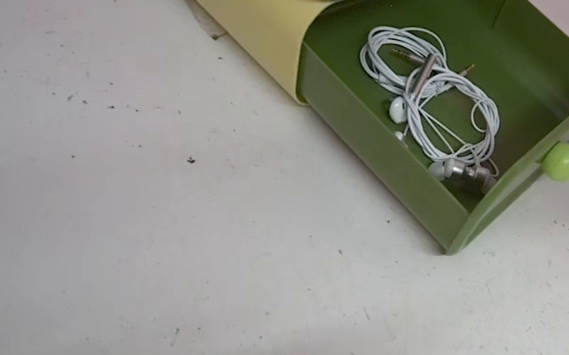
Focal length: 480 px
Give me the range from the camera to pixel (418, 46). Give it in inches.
14.2 inches
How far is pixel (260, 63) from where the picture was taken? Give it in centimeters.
31.7 centimeters
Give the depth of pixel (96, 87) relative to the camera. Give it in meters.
0.318 meters
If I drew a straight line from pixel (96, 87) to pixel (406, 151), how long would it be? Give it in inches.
7.1 inches
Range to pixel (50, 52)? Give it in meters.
0.331 meters
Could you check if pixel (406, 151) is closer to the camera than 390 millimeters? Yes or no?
yes
